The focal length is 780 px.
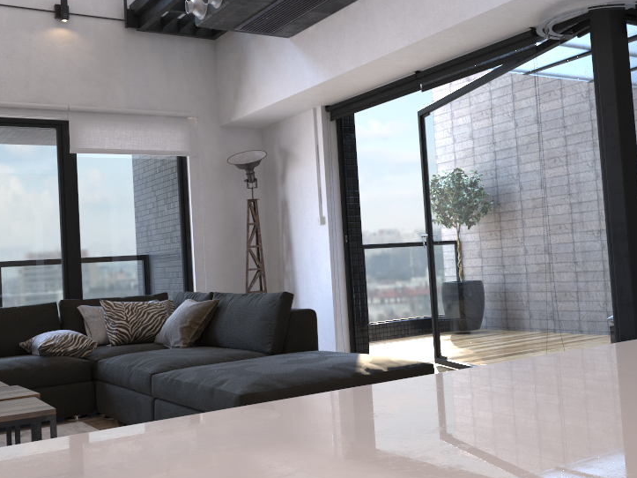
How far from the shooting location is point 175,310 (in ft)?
16.9

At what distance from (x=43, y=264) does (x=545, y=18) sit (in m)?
3.97

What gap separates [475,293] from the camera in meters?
5.55

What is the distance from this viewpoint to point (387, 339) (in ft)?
28.3

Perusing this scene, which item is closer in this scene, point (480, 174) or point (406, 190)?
point (480, 174)

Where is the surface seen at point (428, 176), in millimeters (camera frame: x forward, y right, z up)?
(6254, 887, 501)

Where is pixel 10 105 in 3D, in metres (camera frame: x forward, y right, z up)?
(5.73, -2.23, 0.97)

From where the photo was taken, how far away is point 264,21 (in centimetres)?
517

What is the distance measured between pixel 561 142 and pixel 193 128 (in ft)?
10.6

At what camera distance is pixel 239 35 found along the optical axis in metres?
6.27

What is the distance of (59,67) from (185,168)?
1.24 metres

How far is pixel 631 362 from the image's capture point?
2.46 ft

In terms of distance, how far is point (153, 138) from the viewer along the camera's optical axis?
6.32 metres

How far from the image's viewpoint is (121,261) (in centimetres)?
621

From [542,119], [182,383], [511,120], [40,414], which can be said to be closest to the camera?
[40,414]

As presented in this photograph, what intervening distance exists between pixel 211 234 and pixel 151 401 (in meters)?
2.73

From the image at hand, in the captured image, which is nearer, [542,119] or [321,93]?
[542,119]

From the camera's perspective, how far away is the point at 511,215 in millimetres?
4986

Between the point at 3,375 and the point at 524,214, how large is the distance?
10.5 ft

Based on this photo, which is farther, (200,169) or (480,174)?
(200,169)

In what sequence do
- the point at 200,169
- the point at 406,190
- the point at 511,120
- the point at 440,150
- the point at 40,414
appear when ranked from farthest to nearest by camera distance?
the point at 406,190 > the point at 200,169 > the point at 440,150 > the point at 511,120 > the point at 40,414

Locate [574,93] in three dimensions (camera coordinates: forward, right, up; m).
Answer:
(4.24, 1.41, 0.80)

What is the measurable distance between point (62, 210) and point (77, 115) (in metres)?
0.74
